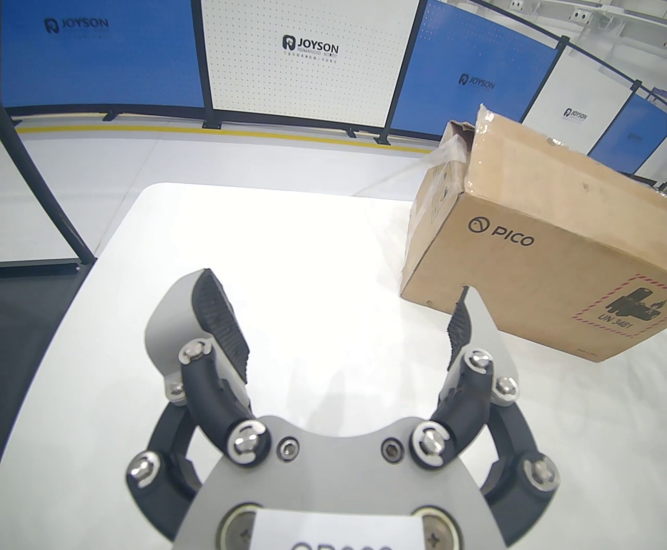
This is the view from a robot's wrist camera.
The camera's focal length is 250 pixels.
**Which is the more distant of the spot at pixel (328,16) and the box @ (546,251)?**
spot at pixel (328,16)

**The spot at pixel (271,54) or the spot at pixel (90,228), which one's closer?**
spot at pixel (90,228)

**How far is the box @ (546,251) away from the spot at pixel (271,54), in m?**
2.25

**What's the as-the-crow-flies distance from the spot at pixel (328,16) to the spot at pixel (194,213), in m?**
2.10

